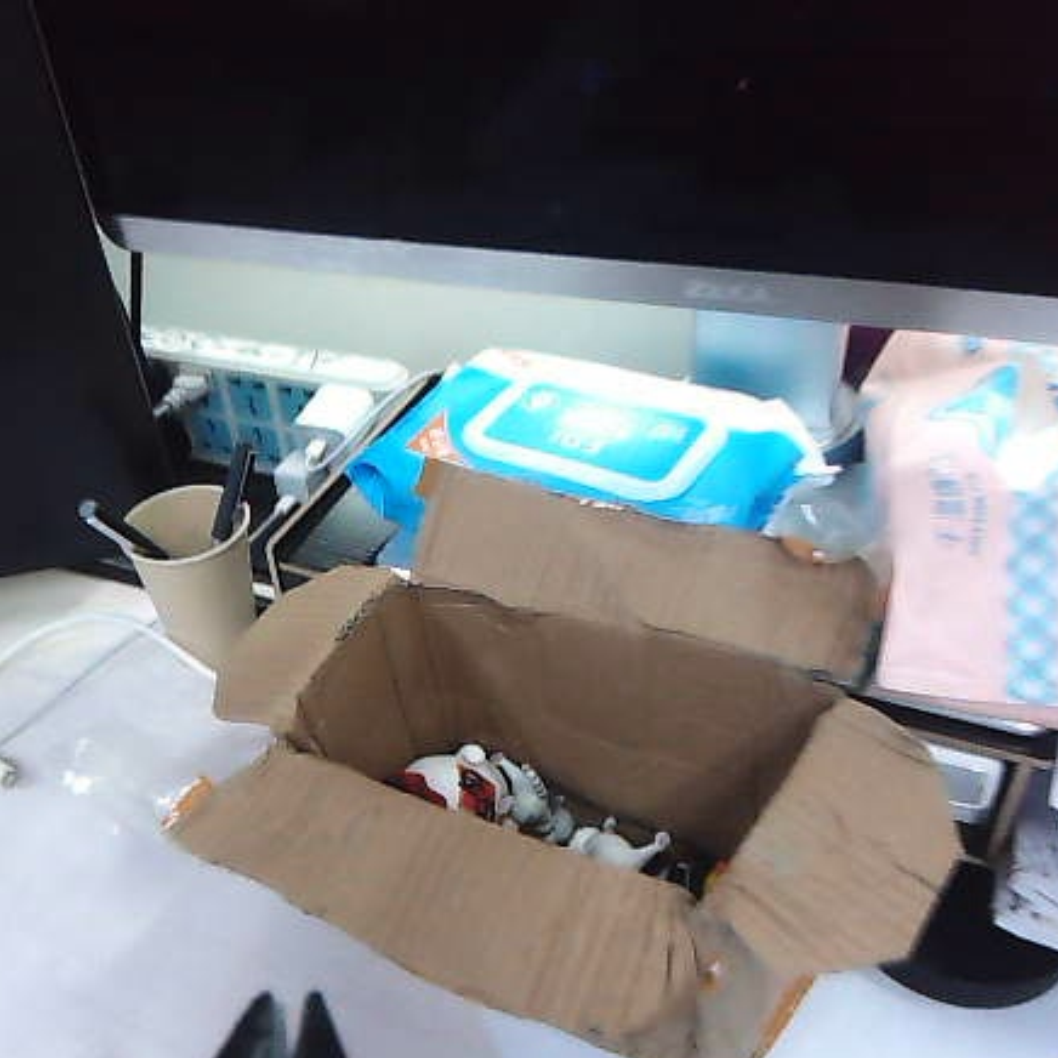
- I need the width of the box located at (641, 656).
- Approximately 29.4 cm.
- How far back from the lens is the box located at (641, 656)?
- Approximately 45.2 cm.
